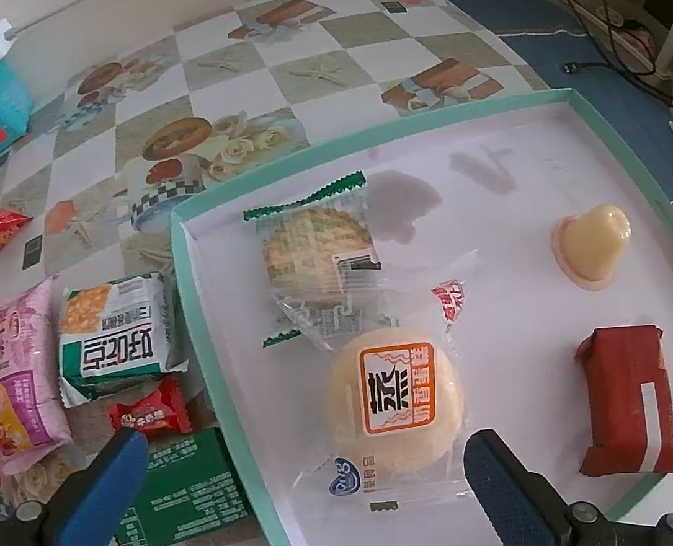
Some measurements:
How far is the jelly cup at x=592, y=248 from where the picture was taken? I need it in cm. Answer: 17.1cm.
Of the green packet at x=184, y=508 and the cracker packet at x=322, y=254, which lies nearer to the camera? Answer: The green packet.
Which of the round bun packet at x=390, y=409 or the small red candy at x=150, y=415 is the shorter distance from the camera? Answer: The round bun packet.
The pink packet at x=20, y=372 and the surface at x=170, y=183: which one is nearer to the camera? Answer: The pink packet at x=20, y=372.
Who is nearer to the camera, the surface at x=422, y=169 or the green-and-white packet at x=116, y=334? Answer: The green-and-white packet at x=116, y=334.
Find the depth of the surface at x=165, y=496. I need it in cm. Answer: 12.5cm.
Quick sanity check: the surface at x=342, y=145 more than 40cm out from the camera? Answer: No.
